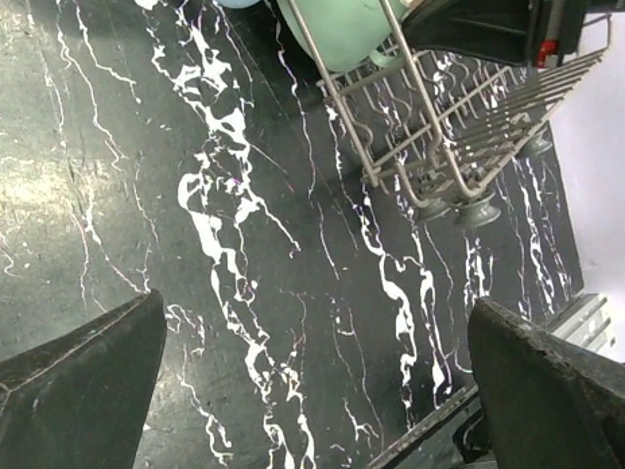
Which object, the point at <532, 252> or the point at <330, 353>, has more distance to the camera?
The point at <532, 252> lies farther out.
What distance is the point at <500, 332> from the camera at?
12.0 centimeters from the camera.
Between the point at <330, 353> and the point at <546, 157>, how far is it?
It comes to 43.6 centimeters.
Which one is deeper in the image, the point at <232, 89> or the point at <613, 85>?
The point at <613, 85> is more distant.
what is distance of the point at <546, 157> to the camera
That's 64.0 centimeters.
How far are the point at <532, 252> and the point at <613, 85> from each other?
The distance is about 24.1 centimeters.
